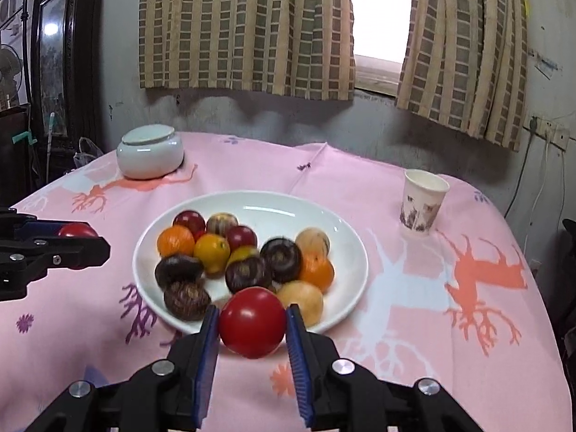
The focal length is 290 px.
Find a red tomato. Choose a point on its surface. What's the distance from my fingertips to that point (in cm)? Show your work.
Where the fingertips would meet: at (256, 319), depth ≈ 12.9 cm
Red tomato: at (253, 318), depth ≈ 10.5 cm
Forward = object depth - fingertip depth = 10.5 - 12.9 = -2.4 cm
Right of the fingertips ≈ -0.1 cm
Down from the fingertips ≈ -0.7 cm
Total distance = sqrt(forward^2 + right^2 + down^2) = sqrt((-2.4)^2 + (-0.1)^2 + (-0.7)^2) = 2.5 cm
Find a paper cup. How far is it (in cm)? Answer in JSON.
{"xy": [425, 189], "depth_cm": 32.6}
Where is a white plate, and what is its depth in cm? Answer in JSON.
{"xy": [272, 215], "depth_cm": 38.8}
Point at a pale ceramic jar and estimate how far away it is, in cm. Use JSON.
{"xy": [150, 151], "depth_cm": 48.1}
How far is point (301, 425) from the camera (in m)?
0.180
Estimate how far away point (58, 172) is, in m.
1.324
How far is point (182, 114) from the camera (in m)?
1.178
